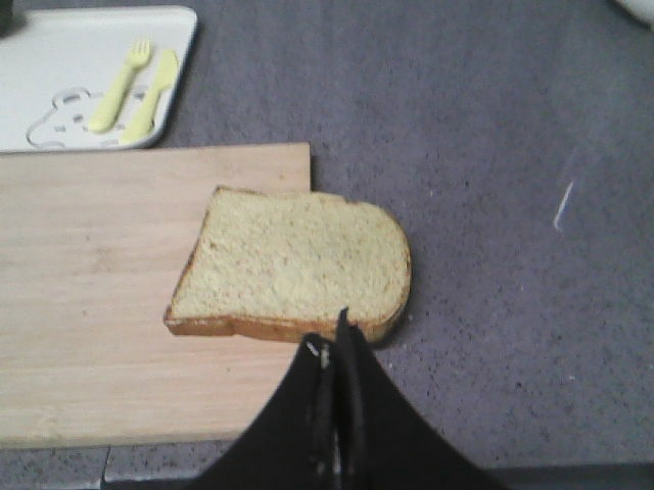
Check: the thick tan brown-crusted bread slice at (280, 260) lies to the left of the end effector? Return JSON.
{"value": true}

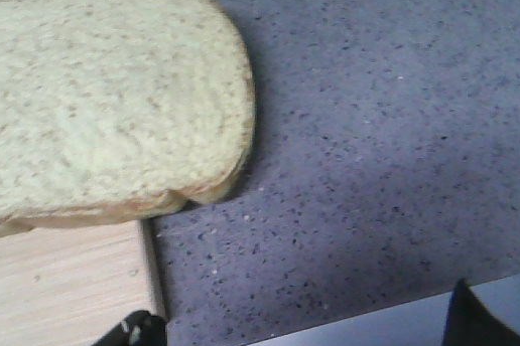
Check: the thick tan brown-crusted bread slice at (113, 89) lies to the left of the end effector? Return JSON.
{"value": true}

